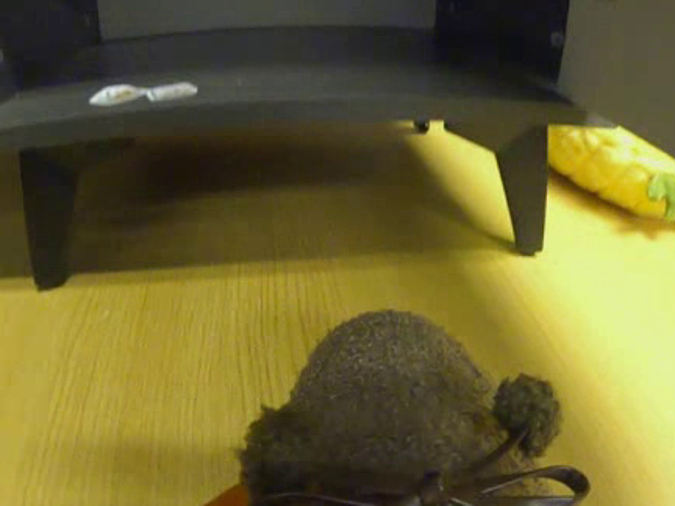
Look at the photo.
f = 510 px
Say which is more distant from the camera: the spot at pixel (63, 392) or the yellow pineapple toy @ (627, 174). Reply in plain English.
The yellow pineapple toy @ (627, 174) is more distant.
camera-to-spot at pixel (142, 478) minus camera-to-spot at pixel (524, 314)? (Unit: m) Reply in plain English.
Depth difference is -0.106 m.
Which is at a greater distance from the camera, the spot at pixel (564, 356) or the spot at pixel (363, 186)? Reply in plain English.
The spot at pixel (363, 186).
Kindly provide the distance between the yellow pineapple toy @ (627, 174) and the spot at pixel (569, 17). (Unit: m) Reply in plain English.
0.176 m or so.
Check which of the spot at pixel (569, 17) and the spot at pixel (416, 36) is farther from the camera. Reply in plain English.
I'd go with the spot at pixel (416, 36).
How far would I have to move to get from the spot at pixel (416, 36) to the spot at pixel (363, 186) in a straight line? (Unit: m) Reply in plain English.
It comes to 0.165 m.
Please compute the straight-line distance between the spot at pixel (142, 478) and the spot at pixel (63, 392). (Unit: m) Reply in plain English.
Looks like 0.074 m.
